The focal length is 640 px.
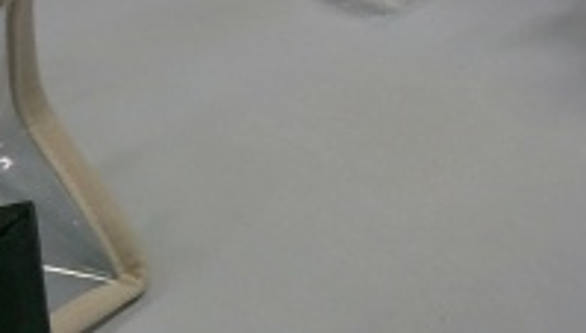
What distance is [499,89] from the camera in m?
0.344

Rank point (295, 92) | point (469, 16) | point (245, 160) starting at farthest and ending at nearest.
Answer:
point (469, 16)
point (295, 92)
point (245, 160)

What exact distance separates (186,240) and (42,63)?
178mm

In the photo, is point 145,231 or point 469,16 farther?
point 469,16

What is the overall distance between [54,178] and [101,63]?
166mm

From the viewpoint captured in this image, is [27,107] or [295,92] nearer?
[27,107]

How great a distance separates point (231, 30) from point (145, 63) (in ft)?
0.217

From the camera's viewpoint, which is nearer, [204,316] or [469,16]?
[204,316]

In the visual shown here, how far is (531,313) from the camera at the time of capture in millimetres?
205

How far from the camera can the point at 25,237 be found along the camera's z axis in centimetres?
8.4

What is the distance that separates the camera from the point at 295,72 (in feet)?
1.161

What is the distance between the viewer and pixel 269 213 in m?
0.246

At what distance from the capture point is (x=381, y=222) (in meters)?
0.243

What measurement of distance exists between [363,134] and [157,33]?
163 millimetres

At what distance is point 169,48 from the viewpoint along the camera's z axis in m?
0.375

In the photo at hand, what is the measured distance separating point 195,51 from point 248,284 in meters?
0.197

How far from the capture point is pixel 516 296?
0.212 metres

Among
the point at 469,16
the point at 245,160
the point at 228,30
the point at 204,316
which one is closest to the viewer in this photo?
the point at 204,316

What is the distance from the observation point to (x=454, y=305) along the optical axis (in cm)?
20.7

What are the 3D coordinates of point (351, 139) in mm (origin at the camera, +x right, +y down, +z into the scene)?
(27, -12, 293)

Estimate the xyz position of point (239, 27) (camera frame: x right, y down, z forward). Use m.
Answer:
(-0.033, -0.086, 0.405)

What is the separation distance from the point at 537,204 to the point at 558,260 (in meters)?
0.034

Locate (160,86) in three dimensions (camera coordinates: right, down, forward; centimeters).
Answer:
(-6.8, -4.1, 33.3)
